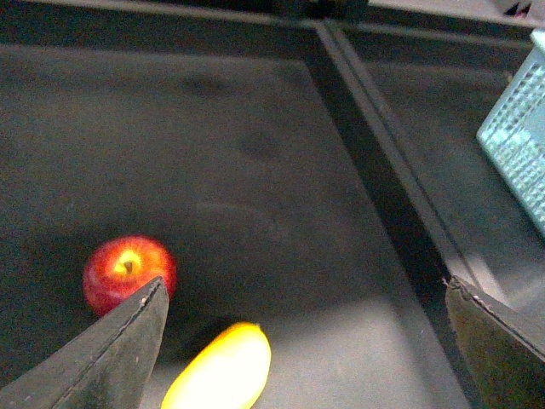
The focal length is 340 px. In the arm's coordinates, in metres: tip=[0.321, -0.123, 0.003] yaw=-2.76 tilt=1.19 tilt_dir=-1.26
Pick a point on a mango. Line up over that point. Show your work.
Mango: pixel (220, 371)
Spot straight below the gripper: (229, 397)
Error right in the image ≈ -0.010 m
Error up in the image ≈ 0.019 m
Image right, in the arm's axes = (cos(yaw), sin(yaw)) = (cos(-2.76), sin(-2.76)) = (-0.928, -0.372)
Image up, in the arm's axes = (-sin(yaw), cos(yaw)) = (0.372, -0.928)
Move = error right * image right + error up * image up = -0.010 * (-0.928, -0.372) + 0.019 * (0.372, -0.928) = (0.016, -0.014) m
New position = tip + move = (0.321, -0.123) + (0.016, -0.014) = (0.337, -0.137) m
Length of the move = sqrt(0.016^2 + (-0.014)^2) = 0.021 m
Lined up before the move (within 0.02 m)? 0.021 >= 0.02, so no
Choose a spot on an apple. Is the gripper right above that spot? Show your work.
Apple: pixel (129, 271)
Spot straight below the gripper: (229, 397)
Error right in the image ≈ -0.093 m
Error up in the image ≈ 0.084 m
Image right, in the arm's axes = (cos(yaw), sin(yaw)) = (cos(-2.76), sin(-2.76)) = (-0.928, -0.372)
Image up, in the arm's axes = (-sin(yaw), cos(yaw)) = (0.372, -0.928)
Move = error right * image right + error up * image up = -0.093 * (-0.928, -0.372) + 0.084 * (0.372, -0.928) = (0.118, -0.043) m
New position = tip + move = (0.321, -0.123) + (0.118, -0.043) = (0.439, -0.166) m
Length of the move = sqrt(0.118^2 + (-0.043)^2) = 0.126 m
Lined up (within 0.02 m)? 0.126 >= 0.02, so no
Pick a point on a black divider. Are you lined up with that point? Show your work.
Black divider: pixel (382, 188)
Spot straight below the gripper: (229, 397)
Error right in the image ≈ 0.186 m
Error up in the image ≈ 0.259 m
Image right, in the arm's axes = (cos(yaw), sin(yaw)) = (cos(-2.76), sin(-2.76)) = (-0.928, -0.372)
Image up, in the arm's axes = (-sin(yaw), cos(yaw)) = (0.372, -0.928)
Move = error right * image right + error up * image up = 0.186 * (-0.928, -0.372) + 0.259 * (0.372, -0.928) = (-0.076, -0.310) m
New position = tip + move = (0.321, -0.123) + (-0.076, -0.310) = (0.245, -0.433) m
Length of the move = sqrt((-0.076)^2 + (-0.310)^2) = 0.319 m
Lined up (within 0.02 m)? 0.319 >= 0.02, so no
